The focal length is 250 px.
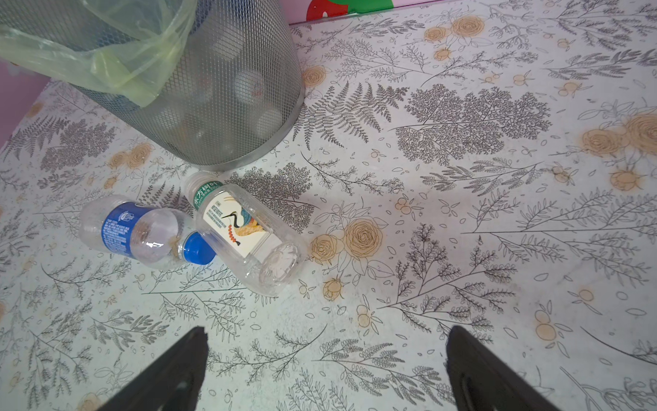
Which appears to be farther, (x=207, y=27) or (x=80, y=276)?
(x=80, y=276)

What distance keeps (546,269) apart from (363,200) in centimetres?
16.4

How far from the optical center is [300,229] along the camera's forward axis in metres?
0.270

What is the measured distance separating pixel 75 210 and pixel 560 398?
0.584 metres

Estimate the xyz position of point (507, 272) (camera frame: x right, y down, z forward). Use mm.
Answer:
(152, 54, 212)

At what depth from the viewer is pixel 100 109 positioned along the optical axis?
45.6 centimetres

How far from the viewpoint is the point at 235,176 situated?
0.319 m

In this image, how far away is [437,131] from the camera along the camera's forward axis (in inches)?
10.92

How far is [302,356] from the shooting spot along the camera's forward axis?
223 millimetres

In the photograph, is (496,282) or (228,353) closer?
(496,282)

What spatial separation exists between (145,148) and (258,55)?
0.263m

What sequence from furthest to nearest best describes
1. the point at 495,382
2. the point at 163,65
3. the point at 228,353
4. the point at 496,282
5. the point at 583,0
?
the point at 583,0, the point at 228,353, the point at 496,282, the point at 163,65, the point at 495,382

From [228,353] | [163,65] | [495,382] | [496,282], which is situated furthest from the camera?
[228,353]

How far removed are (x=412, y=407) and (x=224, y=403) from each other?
162 mm

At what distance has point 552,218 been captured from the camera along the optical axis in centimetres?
21.9

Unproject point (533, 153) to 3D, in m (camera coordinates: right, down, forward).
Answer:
(0.203, -0.048, 0.244)

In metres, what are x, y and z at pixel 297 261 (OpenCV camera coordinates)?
(-0.030, 0.050, 0.238)

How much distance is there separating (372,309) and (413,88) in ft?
0.817

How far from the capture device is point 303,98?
337 millimetres

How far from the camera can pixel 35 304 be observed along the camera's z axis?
1.034 feet

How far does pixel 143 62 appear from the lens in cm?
17.0

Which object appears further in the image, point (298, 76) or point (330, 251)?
point (298, 76)

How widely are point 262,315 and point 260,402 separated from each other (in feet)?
0.214
